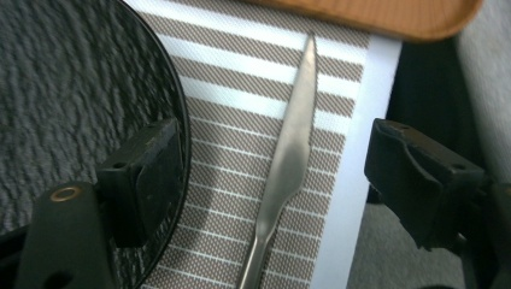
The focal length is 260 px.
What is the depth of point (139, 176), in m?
0.072
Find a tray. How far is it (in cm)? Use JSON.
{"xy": [386, 15], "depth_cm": 15.7}
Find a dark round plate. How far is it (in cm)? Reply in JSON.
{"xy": [66, 84], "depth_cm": 15.0}
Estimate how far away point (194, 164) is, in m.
0.157
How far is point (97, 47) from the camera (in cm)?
14.7
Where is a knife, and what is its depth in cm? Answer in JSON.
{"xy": [292, 149], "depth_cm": 15.3}
